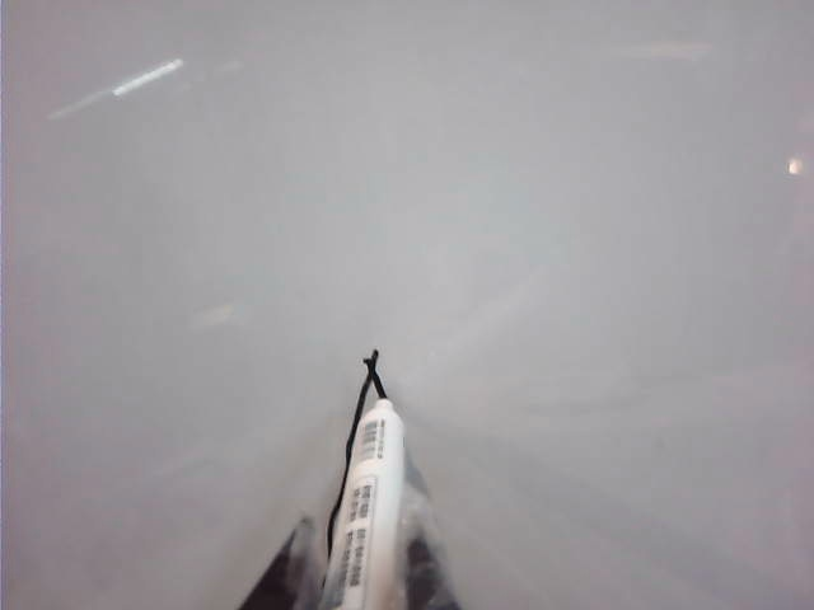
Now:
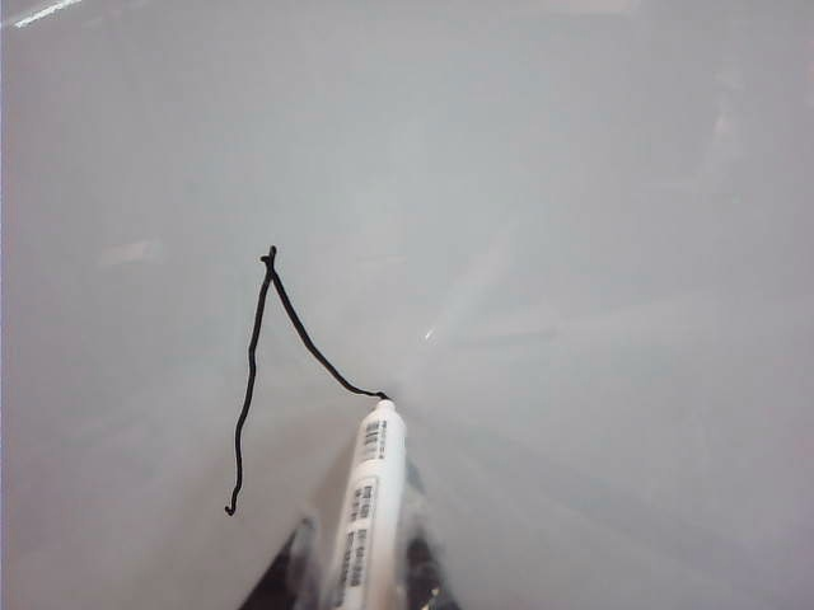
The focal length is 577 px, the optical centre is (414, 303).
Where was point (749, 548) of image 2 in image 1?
out of view
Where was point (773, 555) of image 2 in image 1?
out of view
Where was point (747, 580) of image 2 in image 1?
out of view
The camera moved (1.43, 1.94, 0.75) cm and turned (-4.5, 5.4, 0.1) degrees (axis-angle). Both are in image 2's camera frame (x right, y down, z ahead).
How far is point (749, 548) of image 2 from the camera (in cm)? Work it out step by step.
Match in image 1: out of view, so can't triangulate
Depth by eye ≈ 18.5 cm
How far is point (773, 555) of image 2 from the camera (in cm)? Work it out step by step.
Match in image 1: out of view, so can't triangulate
Depth by eye ≈ 18.3 cm
